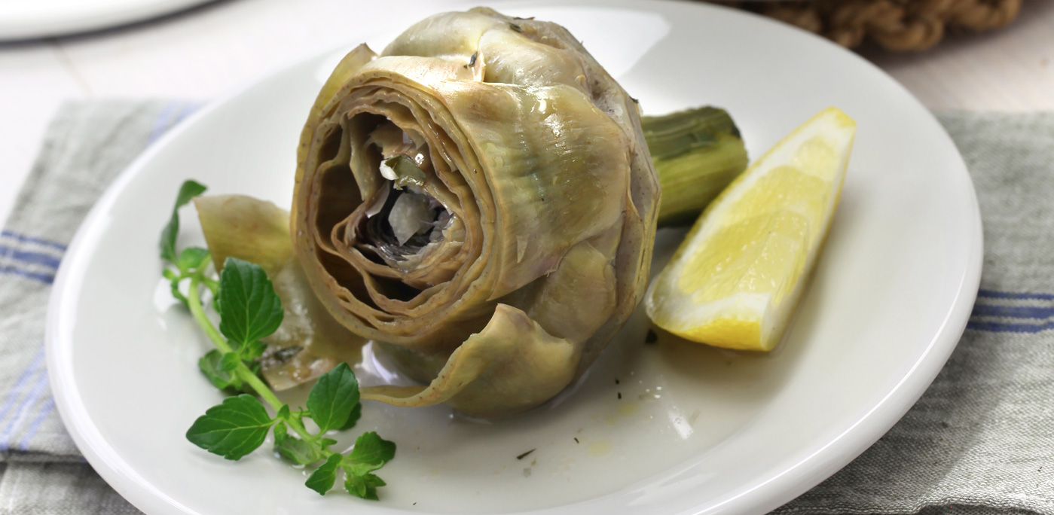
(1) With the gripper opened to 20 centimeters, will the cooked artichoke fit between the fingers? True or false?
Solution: True
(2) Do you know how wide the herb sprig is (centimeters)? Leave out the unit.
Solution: 3.4
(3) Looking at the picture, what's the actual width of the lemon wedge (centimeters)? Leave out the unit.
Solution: 2.6
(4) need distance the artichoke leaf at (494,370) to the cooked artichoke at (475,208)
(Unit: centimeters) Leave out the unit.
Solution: 3.2
